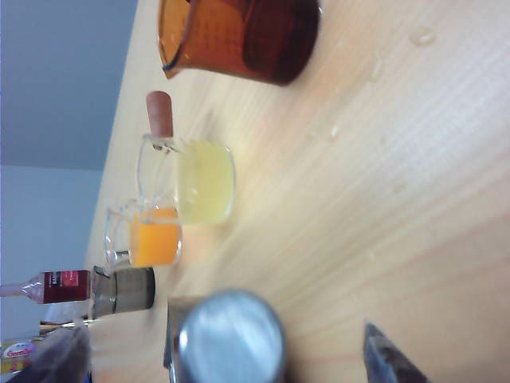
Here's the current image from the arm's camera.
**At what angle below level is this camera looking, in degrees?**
28°

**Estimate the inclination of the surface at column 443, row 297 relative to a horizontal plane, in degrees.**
0°

